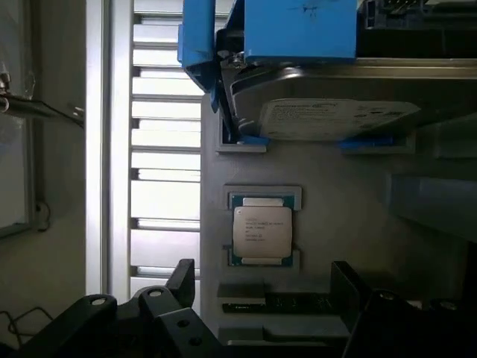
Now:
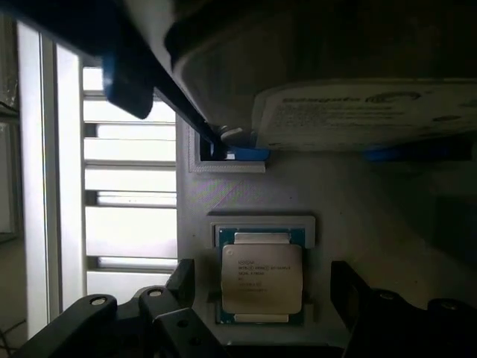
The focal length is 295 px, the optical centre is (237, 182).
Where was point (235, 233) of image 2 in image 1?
[244, 198]
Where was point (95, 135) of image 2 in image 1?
[138, 127]
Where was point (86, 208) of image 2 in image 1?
[132, 182]
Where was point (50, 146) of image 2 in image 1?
[105, 135]
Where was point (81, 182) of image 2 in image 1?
[128, 162]
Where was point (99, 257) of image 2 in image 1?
[139, 219]
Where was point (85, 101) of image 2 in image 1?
[133, 102]
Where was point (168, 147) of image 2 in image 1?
[195, 136]
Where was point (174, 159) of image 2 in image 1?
[199, 146]
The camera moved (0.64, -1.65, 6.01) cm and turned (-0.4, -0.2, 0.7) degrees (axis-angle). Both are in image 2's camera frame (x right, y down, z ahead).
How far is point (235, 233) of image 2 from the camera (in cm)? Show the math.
In image 1: (244, 198)
Lens distortion: small
With the camera's turn undone = (244, 198) rotated by (0.4, 0.2, -0.7) degrees = (245, 196)
Disparity in y = 196 − 233 = -37 px
Pixels from centre = 196 − 182 = 14 px
Depth = (focal length × move down − pixels from centre × move ahead) / disparity = (295 × (-1.65) − 14 × 6.01) / (-37) = (-486.75 − 84.14) / (-37) = -570.89 / (-37) = 15.4 cm
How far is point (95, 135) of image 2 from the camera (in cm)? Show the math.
In image 1: (138, 127)
Lens distortion: small
With the camera's turn undone = (138, 127) rotated by (0.4, 0.2, -0.7) degrees = (138, 126)
Disparity in x = 138 − 95 = 43 px
Pixels from centre = 138 − 237 = -99 px
Depth = (focal length × move right − pixels from centre × move ahead) / disparity = (295 × 0.64 − (-99) × 6.01) / 43 = (188.8 − (-594.99)) / 43 = 783.79 / 43 = 18.2 cm
